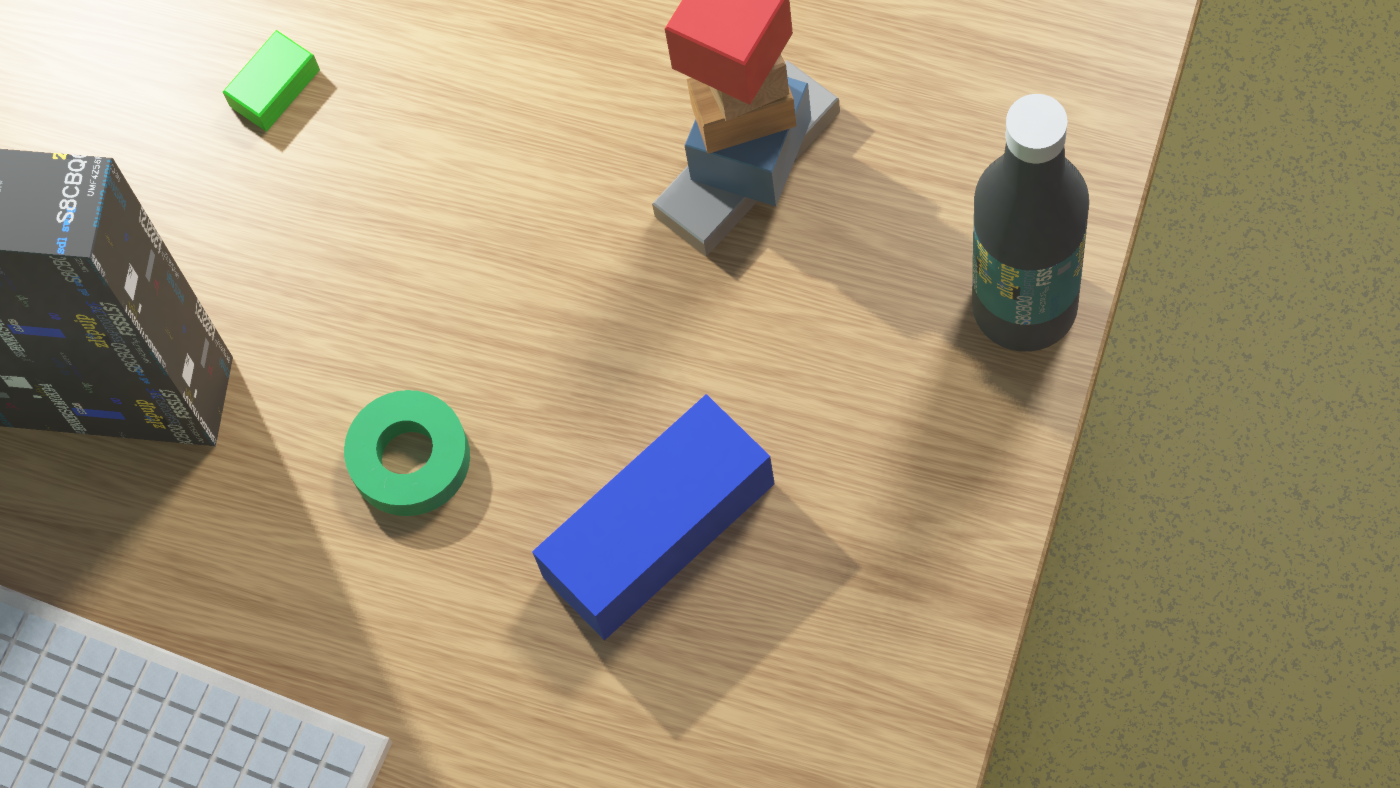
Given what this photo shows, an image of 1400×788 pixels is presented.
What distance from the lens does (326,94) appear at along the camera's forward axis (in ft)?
5.78

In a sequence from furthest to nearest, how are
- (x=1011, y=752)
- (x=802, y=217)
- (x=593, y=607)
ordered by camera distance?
(x=1011, y=752) > (x=802, y=217) > (x=593, y=607)

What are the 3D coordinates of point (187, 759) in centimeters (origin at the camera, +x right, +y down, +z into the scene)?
(-27.7, 19.7, 160.2)

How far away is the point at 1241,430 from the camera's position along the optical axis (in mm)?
2476

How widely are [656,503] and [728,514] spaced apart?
0.154ft

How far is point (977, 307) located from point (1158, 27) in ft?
0.71

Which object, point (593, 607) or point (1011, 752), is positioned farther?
point (1011, 752)

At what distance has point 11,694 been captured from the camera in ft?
5.32

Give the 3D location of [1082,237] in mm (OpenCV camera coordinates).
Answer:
(201, -82, 1560)

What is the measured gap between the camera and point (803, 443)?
1.66 metres

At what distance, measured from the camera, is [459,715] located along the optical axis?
5.304ft

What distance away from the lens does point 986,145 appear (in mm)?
1715

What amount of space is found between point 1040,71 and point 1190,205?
2.801ft

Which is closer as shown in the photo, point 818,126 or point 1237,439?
point 818,126

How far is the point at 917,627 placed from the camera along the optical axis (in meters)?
1.61

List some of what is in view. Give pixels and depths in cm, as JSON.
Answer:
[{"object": "bottle", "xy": [1029, 232], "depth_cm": 152.8}]

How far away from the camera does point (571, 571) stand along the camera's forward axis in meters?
1.59

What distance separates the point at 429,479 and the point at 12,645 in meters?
0.25
